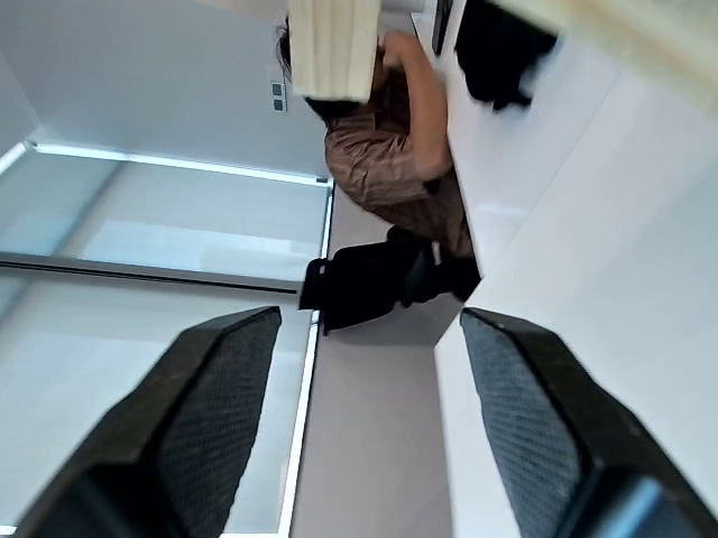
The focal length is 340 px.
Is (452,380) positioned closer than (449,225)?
Yes

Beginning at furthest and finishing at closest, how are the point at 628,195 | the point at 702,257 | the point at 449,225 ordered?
1. the point at 449,225
2. the point at 628,195
3. the point at 702,257

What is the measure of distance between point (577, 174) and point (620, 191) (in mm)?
57

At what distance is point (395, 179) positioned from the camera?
31.72 inches

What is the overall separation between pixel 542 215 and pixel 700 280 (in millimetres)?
172

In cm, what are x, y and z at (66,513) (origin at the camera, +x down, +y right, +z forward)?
(2.9, -3.9, 4.3)

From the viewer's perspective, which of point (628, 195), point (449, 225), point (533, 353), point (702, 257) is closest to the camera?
point (533, 353)

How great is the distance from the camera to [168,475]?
0.052 m

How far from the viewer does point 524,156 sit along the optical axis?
1.309ft

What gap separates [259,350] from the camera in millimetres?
89

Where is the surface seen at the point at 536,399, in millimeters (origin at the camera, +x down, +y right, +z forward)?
(19, 31, 61)

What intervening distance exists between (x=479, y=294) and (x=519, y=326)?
0.408m

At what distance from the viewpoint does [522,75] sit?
0.426 m

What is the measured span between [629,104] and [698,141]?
75 mm

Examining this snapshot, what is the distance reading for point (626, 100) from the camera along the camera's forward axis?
0.853 feet

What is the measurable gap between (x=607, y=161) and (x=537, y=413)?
29.5 cm

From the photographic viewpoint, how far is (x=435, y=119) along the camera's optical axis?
28.77 inches

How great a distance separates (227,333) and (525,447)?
0.208 feet

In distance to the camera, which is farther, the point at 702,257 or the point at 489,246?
the point at 489,246

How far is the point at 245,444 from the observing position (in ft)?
0.259

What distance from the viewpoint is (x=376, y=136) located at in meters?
0.856

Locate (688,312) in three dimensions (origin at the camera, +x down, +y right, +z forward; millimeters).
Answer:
(11, 190, 199)

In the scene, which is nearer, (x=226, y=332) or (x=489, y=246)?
(x=226, y=332)
